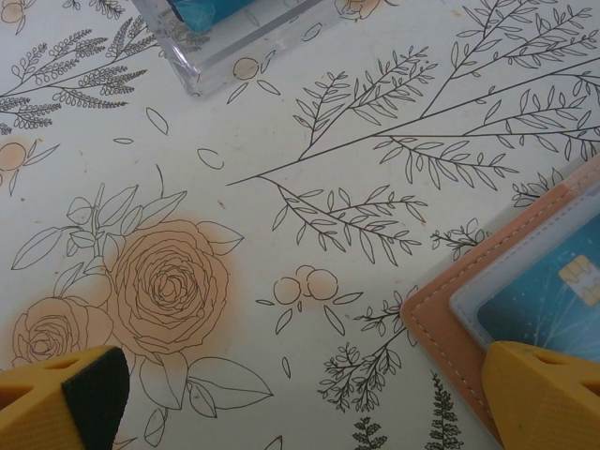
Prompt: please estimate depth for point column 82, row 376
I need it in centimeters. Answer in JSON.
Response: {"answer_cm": 7.7}

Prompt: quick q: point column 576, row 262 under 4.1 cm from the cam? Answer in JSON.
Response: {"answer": false}

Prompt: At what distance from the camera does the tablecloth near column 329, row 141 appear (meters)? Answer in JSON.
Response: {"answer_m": 0.118}

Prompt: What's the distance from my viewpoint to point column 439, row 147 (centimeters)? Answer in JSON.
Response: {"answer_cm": 11.3}

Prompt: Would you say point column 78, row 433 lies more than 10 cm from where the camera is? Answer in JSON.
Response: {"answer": false}

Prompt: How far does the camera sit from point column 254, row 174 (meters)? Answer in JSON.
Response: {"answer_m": 0.119}

